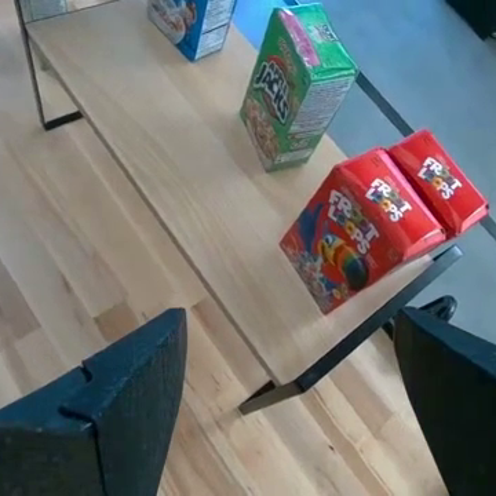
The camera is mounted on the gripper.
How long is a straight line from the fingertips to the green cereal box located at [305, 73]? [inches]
10 in

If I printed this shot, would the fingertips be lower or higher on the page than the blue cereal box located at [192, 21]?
lower

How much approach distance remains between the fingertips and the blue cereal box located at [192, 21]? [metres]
0.36 m

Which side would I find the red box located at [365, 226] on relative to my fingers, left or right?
right

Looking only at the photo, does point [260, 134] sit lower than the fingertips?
no

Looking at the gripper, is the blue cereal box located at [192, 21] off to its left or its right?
left

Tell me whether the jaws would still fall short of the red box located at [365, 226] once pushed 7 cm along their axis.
yes

